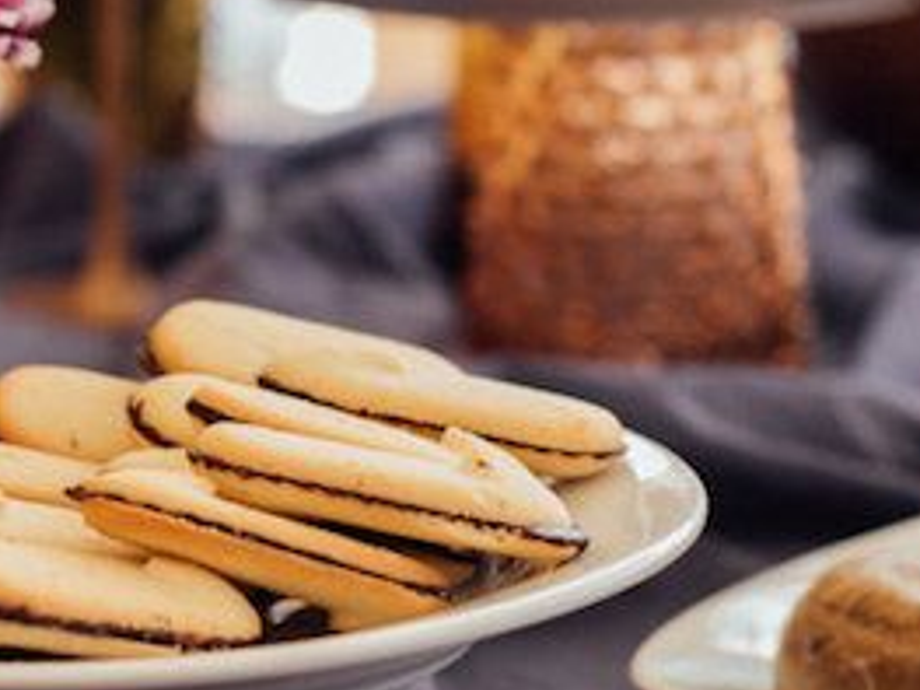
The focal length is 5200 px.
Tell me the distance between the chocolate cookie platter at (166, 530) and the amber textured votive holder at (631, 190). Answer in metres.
Best guess: 0.562 metres.

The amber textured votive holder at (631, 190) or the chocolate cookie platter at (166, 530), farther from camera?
The amber textured votive holder is the farther one.

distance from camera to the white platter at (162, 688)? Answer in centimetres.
I'd say 93.3 centimetres.

